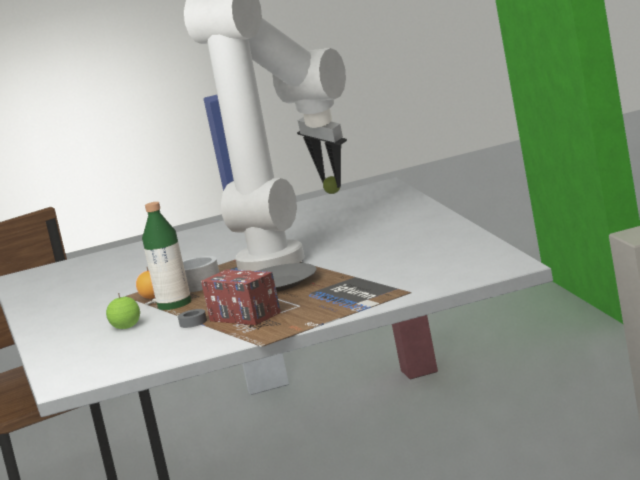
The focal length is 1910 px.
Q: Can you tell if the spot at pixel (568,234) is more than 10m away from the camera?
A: Nope
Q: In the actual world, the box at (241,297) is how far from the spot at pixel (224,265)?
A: 0.49m
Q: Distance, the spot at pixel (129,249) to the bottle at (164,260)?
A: 0.62m
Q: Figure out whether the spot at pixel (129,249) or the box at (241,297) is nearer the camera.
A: The box at (241,297)
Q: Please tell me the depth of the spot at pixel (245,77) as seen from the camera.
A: 3.89m
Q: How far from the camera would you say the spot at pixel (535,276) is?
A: 3.59m
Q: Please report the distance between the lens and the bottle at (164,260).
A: 3.81m
